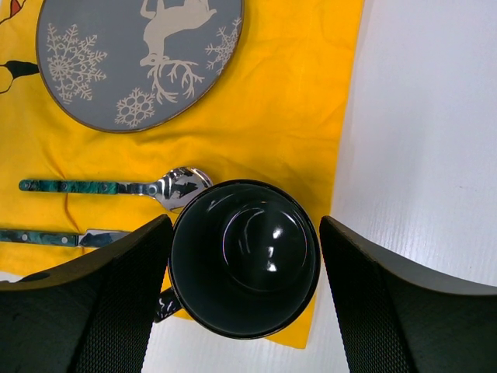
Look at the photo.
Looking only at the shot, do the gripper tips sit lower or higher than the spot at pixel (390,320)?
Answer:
The gripper tips are higher in the shot.
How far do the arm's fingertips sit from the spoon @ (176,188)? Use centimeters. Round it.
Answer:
13 cm, roughly.
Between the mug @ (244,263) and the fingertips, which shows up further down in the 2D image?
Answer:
The mug @ (244,263) is further down in the 2D image.
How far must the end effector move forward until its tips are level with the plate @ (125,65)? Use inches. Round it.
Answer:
8 in ahead.
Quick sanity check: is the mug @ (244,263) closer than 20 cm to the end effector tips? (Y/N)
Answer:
Y
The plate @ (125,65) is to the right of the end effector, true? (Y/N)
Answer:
N
